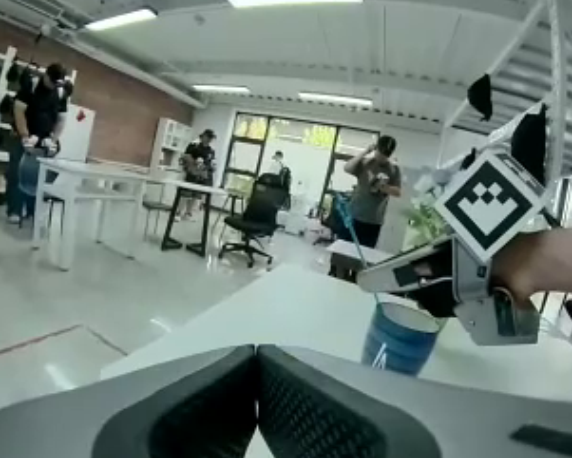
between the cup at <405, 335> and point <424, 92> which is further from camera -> point <424, 92>
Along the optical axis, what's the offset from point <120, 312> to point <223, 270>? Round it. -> 1.3 m
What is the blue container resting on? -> The blue container is on the white table.
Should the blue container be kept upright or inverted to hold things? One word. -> Upright
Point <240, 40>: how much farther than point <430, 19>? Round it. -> 1.4 m
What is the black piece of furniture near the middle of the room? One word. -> Chair
